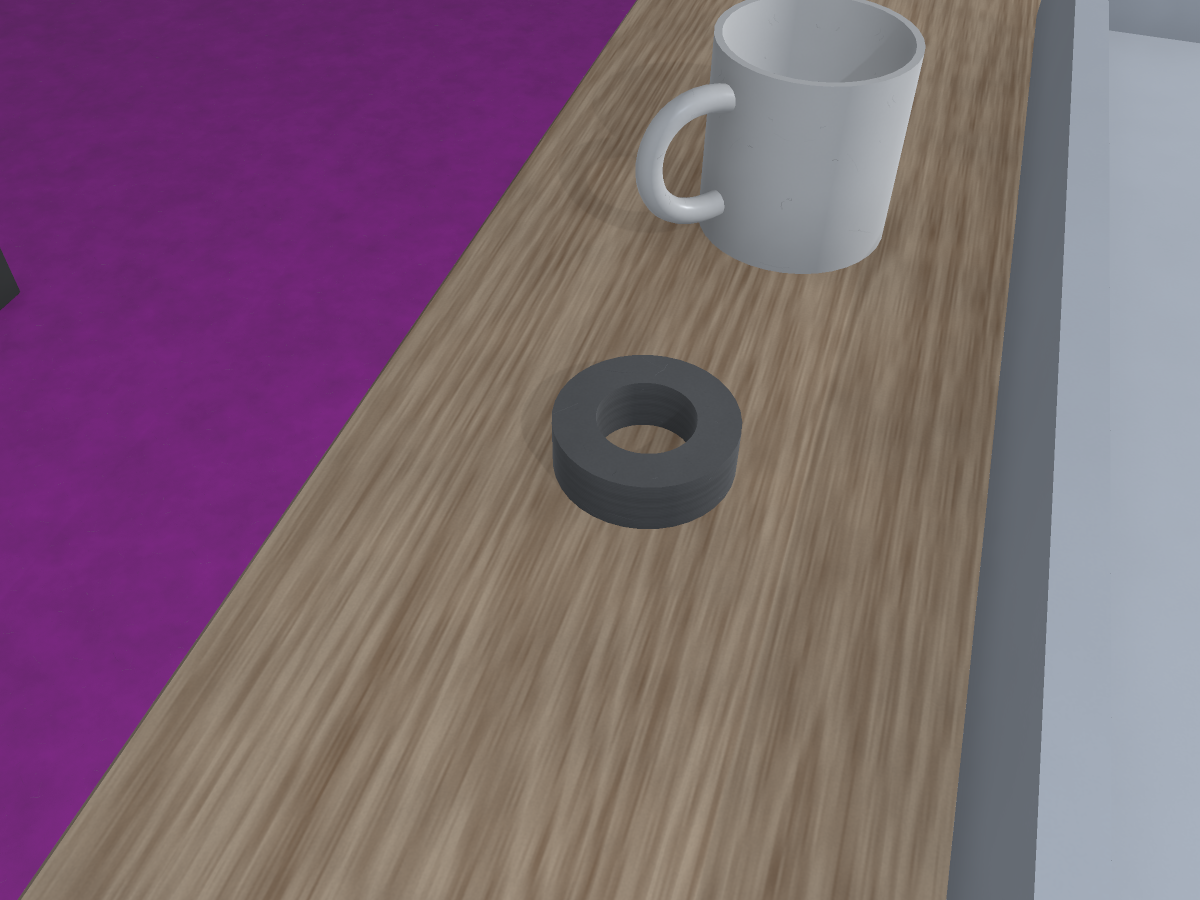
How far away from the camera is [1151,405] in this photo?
374 millimetres

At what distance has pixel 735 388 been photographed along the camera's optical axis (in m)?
0.382

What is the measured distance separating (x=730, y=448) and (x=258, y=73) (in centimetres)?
216.9

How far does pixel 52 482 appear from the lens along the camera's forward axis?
144.1 centimetres

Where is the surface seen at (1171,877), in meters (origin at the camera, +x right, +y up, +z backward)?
(0.135, -0.101, -0.260)

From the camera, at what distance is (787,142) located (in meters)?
0.390

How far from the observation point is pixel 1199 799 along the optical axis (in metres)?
0.274

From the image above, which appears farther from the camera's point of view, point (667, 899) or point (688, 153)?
point (688, 153)

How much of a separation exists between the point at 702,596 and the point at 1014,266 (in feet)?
0.657

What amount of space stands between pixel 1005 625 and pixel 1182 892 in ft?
0.238

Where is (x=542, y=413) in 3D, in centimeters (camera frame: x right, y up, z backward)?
(-2.0, 1.2, -37.2)

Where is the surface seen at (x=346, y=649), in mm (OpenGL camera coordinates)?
(-71, -56, -305)

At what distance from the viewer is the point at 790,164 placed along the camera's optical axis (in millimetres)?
396

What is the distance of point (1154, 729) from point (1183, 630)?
0.037 meters

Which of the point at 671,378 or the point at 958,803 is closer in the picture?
the point at 958,803

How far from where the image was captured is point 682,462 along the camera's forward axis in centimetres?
33.1

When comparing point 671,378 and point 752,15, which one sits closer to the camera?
point 671,378

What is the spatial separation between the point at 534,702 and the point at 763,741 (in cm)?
6.1

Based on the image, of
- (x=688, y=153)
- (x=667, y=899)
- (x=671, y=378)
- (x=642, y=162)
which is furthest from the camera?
(x=688, y=153)

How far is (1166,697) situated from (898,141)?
0.708 ft

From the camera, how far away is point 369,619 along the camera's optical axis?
31.3 cm

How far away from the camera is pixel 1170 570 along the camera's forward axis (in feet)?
1.064

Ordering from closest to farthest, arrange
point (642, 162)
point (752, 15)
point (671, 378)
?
point (671, 378), point (642, 162), point (752, 15)
